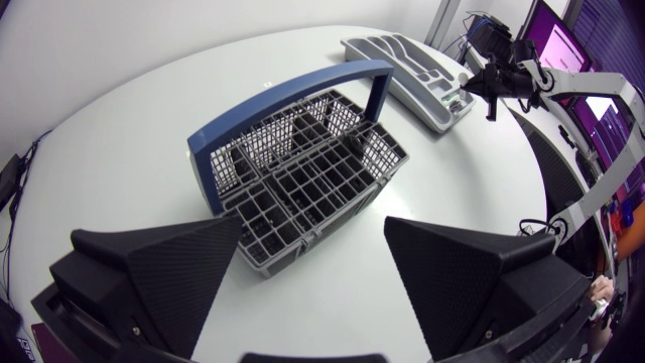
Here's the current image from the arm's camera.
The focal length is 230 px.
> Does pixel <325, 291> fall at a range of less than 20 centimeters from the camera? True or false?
False.
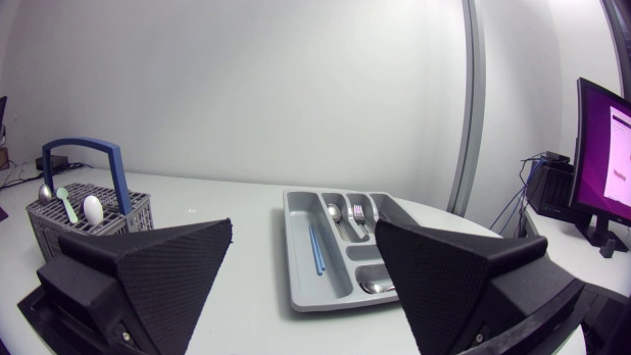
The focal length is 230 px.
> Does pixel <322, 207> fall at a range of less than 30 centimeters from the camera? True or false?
False.
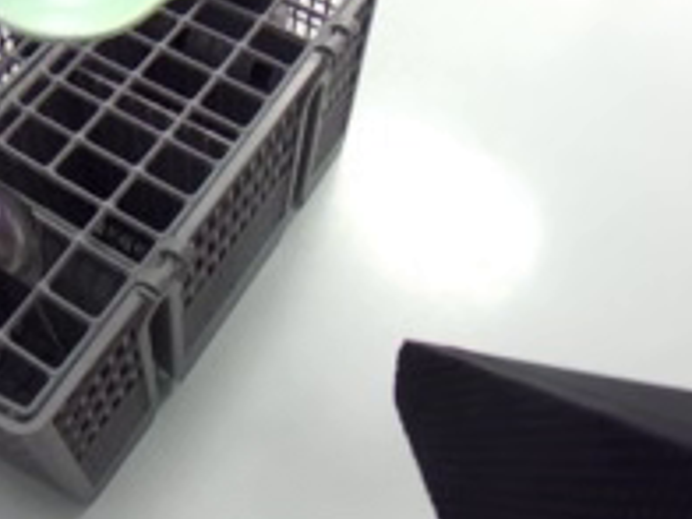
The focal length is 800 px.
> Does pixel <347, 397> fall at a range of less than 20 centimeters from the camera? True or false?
False.
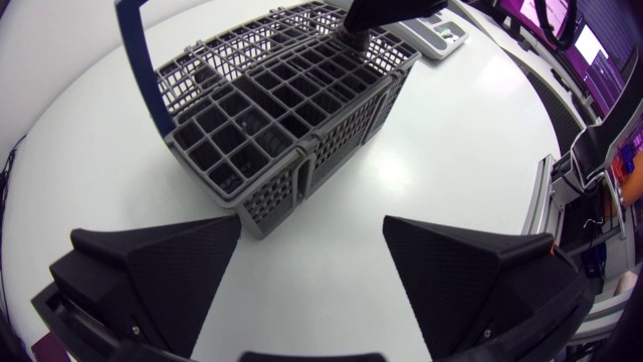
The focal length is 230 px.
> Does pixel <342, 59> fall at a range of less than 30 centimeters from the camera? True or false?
True.
